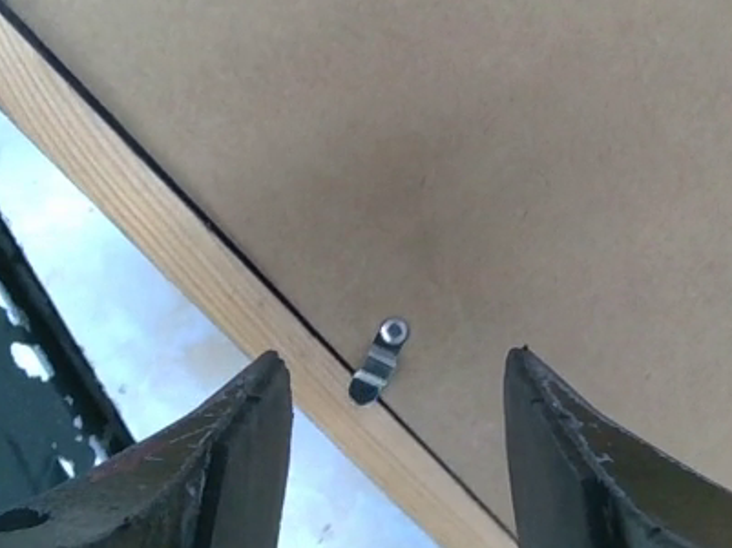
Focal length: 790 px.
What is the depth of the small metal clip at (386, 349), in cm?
19.1
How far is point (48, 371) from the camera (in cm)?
19.7
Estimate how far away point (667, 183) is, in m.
0.20
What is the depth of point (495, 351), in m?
0.20
